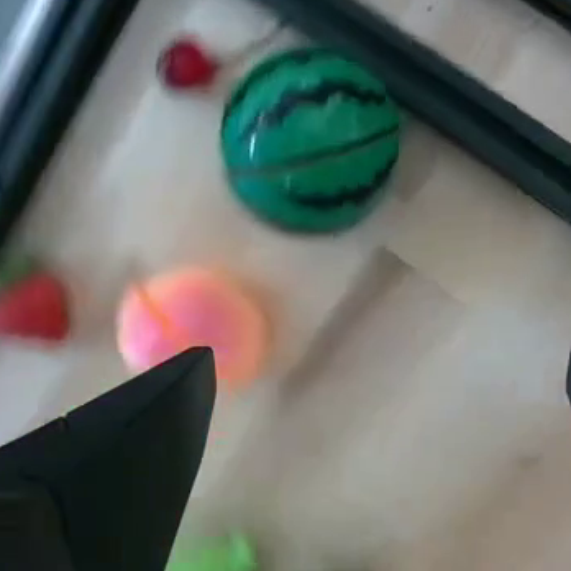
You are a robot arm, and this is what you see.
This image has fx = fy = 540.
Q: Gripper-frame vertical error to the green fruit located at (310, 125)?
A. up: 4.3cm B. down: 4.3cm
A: A.
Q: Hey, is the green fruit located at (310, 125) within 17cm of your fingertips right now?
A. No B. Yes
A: B.
